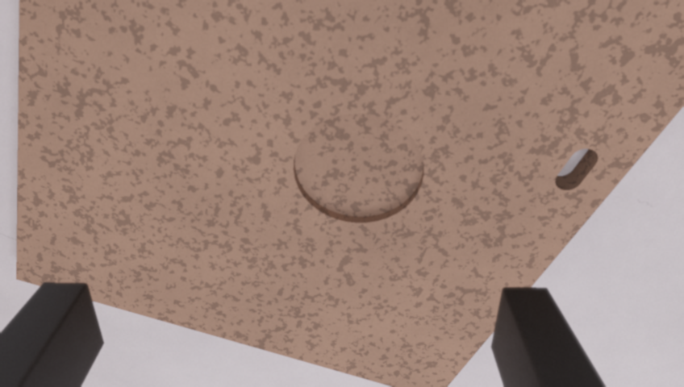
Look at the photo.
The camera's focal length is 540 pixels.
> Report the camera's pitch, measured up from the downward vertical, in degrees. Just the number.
36
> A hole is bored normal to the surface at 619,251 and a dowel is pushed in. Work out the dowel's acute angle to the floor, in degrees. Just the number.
90
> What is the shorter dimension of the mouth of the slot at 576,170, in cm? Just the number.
0.9
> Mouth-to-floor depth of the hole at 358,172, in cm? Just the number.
0.4
